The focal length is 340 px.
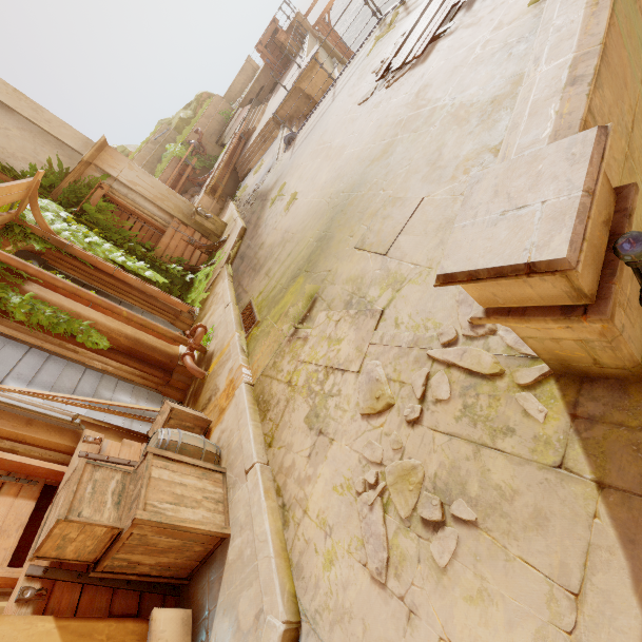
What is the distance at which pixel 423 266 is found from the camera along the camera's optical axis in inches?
137

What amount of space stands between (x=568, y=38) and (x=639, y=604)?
2.58 meters

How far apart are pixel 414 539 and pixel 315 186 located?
691 centimetres

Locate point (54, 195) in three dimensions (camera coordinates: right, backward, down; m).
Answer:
(-7.43, -9.45, -3.49)

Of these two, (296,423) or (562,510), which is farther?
(296,423)

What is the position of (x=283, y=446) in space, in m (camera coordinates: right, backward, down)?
(-0.43, -3.80, 1.42)

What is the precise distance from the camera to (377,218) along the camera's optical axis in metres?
4.65

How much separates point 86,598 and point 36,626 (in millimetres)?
557

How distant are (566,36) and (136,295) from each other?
30.2ft

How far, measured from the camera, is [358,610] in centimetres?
227

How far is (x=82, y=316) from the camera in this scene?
243 inches

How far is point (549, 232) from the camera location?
1188mm

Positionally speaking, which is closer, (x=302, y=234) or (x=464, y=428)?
(x=464, y=428)

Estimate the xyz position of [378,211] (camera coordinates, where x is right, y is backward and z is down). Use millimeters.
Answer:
(809, -4724, -1527)

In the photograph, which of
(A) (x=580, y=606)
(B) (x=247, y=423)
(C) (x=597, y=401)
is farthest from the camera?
(B) (x=247, y=423)

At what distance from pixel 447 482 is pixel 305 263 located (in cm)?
433

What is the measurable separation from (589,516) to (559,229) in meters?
1.45

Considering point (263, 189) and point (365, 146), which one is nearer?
point (365, 146)

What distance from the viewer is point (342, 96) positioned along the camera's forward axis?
9564 mm

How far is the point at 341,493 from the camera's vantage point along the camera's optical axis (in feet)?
9.38

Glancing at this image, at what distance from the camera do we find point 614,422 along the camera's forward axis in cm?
174

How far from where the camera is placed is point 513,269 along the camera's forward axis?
1245mm

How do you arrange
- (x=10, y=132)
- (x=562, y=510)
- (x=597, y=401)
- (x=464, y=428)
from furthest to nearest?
(x=10, y=132)
(x=464, y=428)
(x=597, y=401)
(x=562, y=510)
